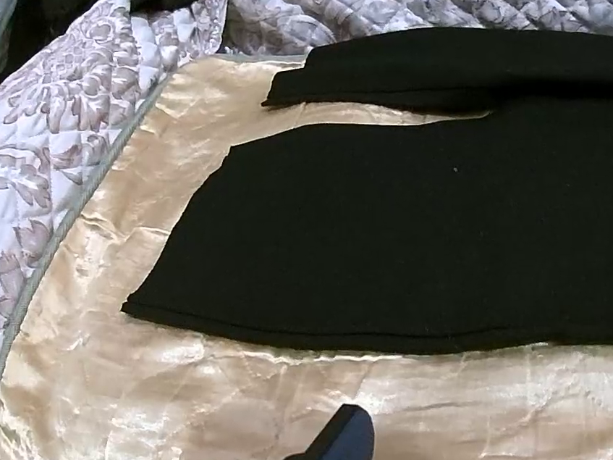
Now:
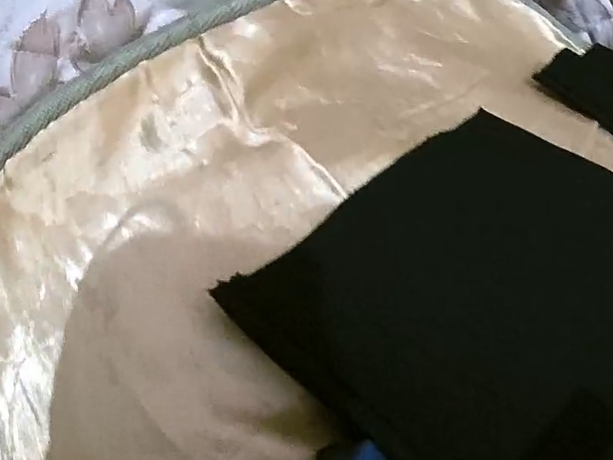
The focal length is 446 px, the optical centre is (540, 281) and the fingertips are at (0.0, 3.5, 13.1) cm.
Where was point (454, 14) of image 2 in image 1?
[210, 104]
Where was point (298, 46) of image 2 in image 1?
[130, 185]
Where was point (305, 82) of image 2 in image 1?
[141, 199]
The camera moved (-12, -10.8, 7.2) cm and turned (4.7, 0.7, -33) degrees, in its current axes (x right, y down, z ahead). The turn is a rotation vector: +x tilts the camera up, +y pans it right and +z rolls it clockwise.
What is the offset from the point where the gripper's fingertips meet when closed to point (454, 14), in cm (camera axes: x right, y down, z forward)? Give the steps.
In image 1: (210, 104)
Lens distortion: too large to triangulate
Estimated depth ≈ 23.6 cm
Right of the camera ≈ -5.3 cm
Down from the camera ≈ -16.4 cm
From the fingertips = (right, down, depth) - fingertips = (-5.3, -16.4, 23.6) - (0.0, 3.5, 13.1) = (-5.3, -19.9, 10.5) cm
Between the fingers? no
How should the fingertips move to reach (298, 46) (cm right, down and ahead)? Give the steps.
In image 1: (130, 185)
Lens distortion: too large to triangulate
Estimated depth ≈ 15.7 cm
Right of the camera ≈ -10.8 cm
Down from the camera ≈ -10.4 cm
From the fingertips = (right, down, depth) - fingertips = (-10.8, -10.4, 15.7) - (0.0, 3.5, 13.1) = (-10.8, -13.9, 2.6) cm
Between the fingers? no
